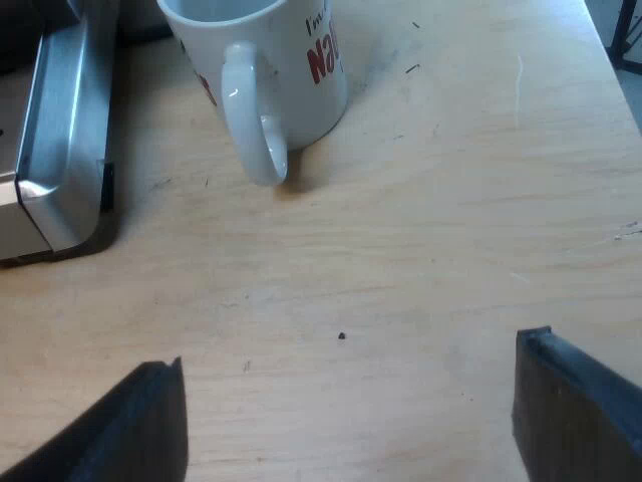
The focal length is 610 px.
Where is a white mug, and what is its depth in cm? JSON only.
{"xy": [264, 55], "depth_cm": 28.4}
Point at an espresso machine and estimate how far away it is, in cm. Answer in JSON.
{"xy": [58, 44], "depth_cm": 35.1}
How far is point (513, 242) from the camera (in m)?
0.29
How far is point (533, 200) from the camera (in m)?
0.30
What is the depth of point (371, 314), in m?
0.29
